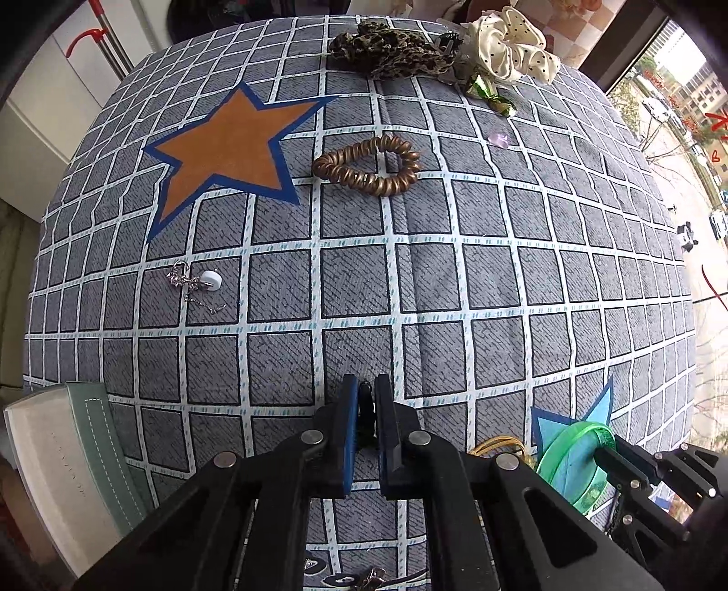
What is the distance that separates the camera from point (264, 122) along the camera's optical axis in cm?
16.4

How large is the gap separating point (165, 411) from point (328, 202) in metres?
0.159

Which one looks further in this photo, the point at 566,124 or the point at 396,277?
the point at 566,124

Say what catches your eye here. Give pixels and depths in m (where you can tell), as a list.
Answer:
- counter (500,282): 0.153 m
- bronze spiral coil hair tie (369,166)

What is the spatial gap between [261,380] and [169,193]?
0.481 ft

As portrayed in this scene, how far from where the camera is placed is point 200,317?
13.8cm

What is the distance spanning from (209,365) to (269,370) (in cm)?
3.6

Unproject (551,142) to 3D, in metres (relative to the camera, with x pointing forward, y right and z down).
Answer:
(0.183, 0.170, -0.155)

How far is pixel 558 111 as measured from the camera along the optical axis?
0.648ft

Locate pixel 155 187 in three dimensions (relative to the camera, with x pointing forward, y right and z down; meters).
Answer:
(0.148, -0.155, -0.091)

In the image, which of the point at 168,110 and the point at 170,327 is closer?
the point at 170,327

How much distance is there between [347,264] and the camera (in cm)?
14.8

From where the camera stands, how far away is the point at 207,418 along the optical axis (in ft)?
0.424

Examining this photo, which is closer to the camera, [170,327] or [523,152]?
[170,327]

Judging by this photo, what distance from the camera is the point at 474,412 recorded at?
139 mm

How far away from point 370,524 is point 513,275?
0.556 feet

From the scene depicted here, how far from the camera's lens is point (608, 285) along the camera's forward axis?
0.161 metres

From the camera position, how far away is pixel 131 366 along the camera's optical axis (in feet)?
0.426
